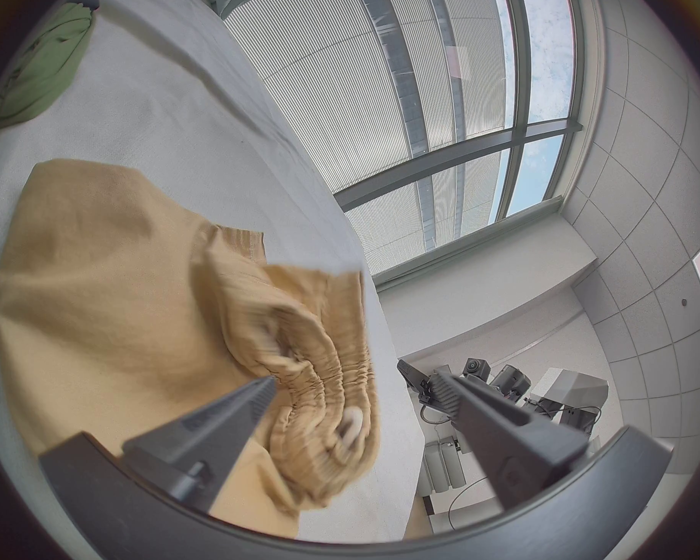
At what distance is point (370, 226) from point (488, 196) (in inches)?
49.04

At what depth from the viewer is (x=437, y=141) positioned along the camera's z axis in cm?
113.5

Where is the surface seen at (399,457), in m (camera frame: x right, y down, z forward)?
(0.121, 0.442, 0.380)

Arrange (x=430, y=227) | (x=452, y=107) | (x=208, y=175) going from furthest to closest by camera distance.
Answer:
(x=430, y=227) > (x=452, y=107) > (x=208, y=175)

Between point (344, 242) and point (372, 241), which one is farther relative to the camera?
point (372, 241)

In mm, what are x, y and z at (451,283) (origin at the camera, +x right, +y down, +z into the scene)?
(1066, 38, 1943)

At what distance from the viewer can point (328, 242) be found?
576mm

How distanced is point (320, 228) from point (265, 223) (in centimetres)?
29.7

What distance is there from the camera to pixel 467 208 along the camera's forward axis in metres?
1.653

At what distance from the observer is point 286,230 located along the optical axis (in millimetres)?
335

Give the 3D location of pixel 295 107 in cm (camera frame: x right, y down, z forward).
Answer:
(-27.8, -88.1, 78.9)

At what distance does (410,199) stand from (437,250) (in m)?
0.743

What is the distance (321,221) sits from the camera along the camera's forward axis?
1.958 ft

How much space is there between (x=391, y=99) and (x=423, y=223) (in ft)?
3.419

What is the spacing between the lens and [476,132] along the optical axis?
1.090 metres

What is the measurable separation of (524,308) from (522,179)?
1.459 m

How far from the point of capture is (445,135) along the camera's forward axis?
110.3 centimetres

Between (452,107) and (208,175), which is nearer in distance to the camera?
(208,175)

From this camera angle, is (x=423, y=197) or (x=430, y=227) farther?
(x=430, y=227)

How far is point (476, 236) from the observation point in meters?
1.842

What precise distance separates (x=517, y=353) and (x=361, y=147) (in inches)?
115.97

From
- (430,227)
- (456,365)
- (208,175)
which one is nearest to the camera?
(208,175)

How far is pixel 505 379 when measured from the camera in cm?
24.0
